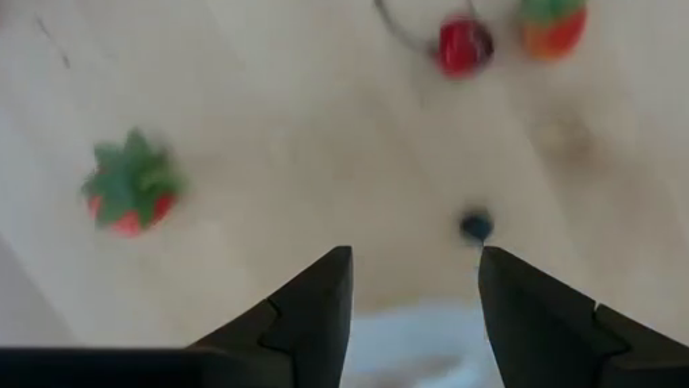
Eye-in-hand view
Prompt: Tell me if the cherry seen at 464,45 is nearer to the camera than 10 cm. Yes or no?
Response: no

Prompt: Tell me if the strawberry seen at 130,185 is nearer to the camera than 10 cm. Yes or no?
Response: no

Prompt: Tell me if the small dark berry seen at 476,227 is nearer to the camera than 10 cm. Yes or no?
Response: no

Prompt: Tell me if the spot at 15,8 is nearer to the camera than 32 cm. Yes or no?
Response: yes

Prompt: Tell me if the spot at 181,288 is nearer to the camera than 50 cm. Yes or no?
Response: yes

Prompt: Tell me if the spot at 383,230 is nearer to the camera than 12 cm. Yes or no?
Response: no

